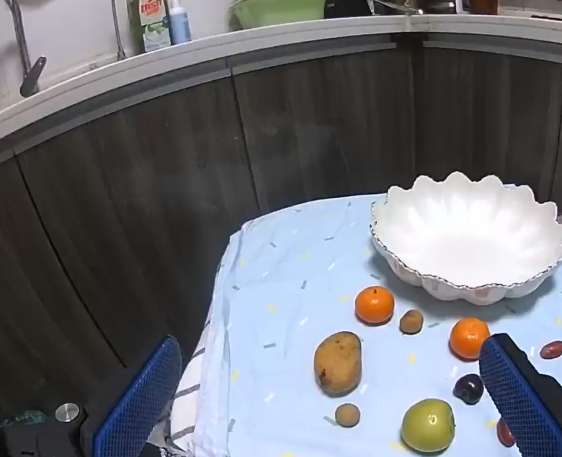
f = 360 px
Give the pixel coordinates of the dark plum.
(469, 388)

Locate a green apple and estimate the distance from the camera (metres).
(427, 425), 0.242 m

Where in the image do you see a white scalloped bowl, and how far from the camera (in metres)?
(470, 239), 0.495 m

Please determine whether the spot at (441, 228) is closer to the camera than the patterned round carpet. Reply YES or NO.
Not visible.

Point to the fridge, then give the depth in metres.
Fridge not found.

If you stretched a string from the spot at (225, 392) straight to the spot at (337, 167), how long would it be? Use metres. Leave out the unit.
0.553

